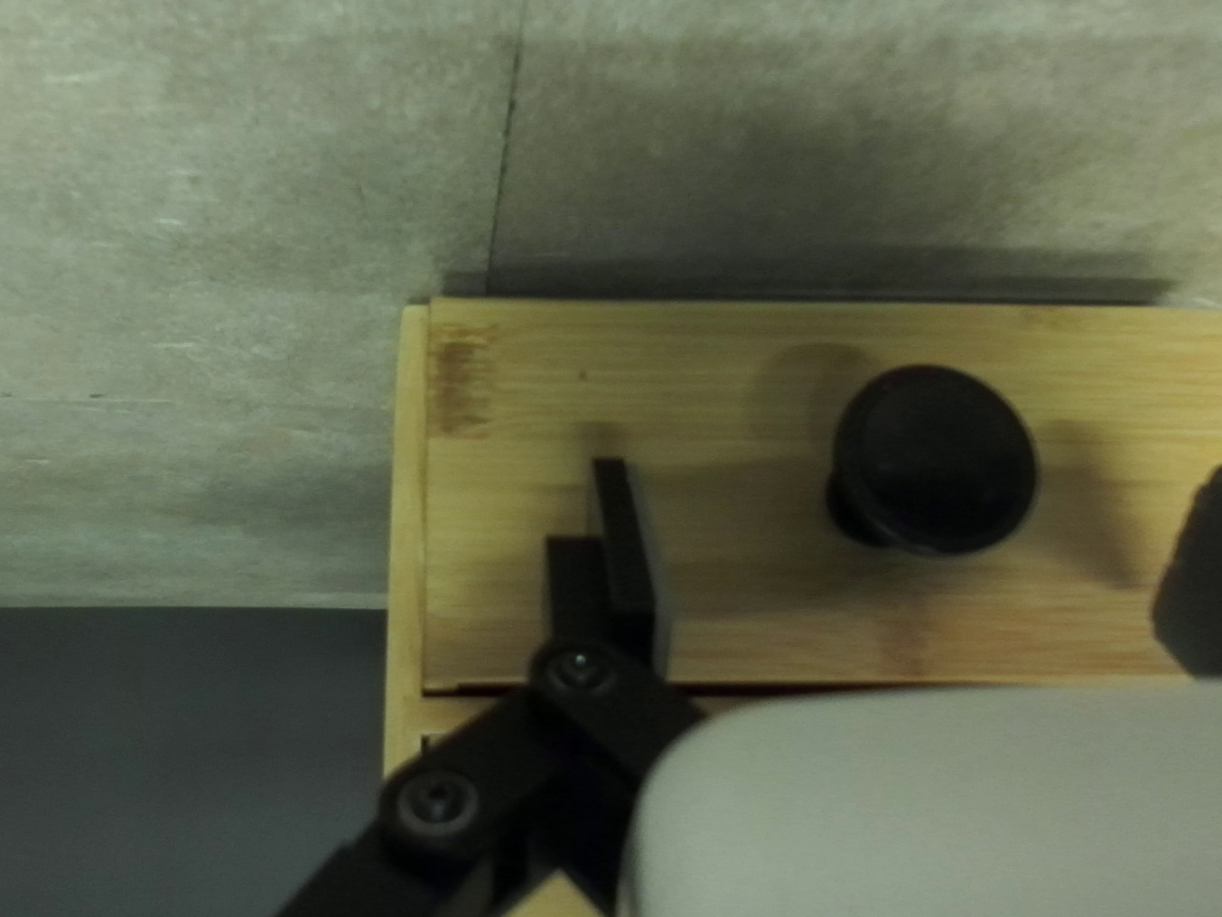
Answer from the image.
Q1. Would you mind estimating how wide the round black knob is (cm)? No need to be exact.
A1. 3

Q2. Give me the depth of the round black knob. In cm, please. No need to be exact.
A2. 16

